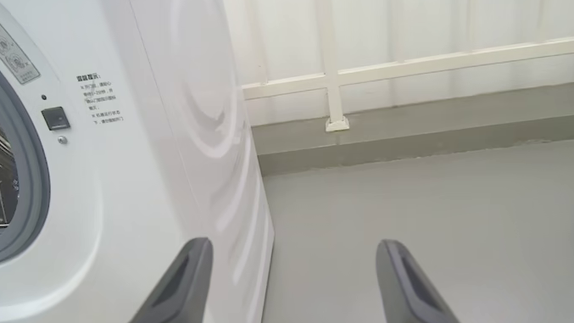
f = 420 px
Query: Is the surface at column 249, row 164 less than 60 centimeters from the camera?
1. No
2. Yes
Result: 1.
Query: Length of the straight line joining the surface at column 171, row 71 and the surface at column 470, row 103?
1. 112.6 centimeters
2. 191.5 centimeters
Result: 1.
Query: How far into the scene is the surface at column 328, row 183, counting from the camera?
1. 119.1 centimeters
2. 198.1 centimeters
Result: 1.
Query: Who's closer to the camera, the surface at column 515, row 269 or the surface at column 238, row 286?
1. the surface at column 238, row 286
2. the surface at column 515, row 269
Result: 1.
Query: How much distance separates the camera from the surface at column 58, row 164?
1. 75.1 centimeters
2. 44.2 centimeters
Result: 2.
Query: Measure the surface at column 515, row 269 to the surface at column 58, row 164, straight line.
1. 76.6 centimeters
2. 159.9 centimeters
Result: 1.
